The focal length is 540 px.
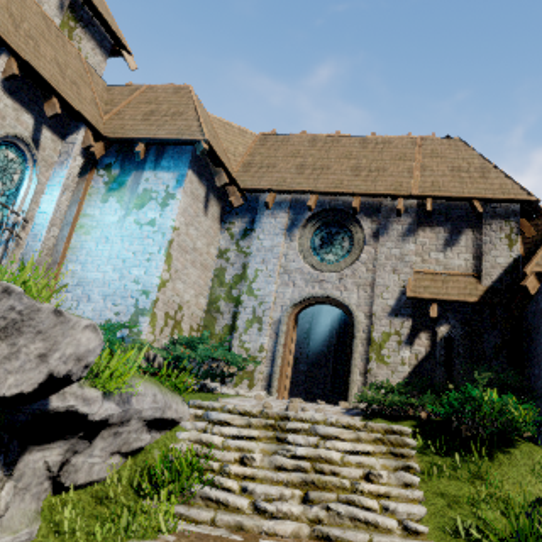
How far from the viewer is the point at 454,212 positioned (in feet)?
50.5

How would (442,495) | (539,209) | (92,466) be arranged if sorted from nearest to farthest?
(92,466), (442,495), (539,209)

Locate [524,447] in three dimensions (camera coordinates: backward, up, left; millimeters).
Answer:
(-10617, -3320, -4908)

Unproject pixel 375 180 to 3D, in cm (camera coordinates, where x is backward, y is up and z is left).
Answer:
(-1623, 285, -325)

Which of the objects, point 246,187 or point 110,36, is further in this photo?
point 110,36

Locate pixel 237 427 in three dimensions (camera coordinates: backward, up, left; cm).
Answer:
(-1126, -291, 56)

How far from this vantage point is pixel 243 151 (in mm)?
18650

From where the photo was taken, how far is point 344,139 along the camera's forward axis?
18.6 meters

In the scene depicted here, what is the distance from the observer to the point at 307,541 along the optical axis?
334 inches

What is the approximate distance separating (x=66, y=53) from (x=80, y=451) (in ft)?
37.9

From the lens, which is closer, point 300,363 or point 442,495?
point 442,495

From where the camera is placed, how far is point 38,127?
44.1ft

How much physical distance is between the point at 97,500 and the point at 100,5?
17377 mm

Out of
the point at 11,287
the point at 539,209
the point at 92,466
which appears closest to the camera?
the point at 11,287

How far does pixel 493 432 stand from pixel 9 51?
12587 mm

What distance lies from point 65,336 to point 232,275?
10346 mm

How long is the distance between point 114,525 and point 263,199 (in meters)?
10.5

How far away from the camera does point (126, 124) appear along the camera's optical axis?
611 inches

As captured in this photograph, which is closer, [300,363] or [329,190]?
[329,190]

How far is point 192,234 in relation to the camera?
50.0ft

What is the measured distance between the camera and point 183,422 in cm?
1111

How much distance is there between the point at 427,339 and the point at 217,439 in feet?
21.7

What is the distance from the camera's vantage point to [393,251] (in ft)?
50.4
